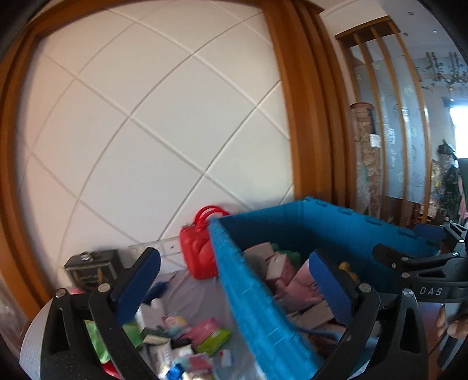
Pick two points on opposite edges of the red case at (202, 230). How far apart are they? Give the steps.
Physical size ~ 30.9 cm
Edge pixels: (194, 278), (207, 205)
Size in the image = sqrt((207 - 194)**2 + (278 - 205)**2) = 74 px
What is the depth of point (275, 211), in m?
0.663
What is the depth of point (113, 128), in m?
0.585
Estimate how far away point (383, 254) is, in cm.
12.5
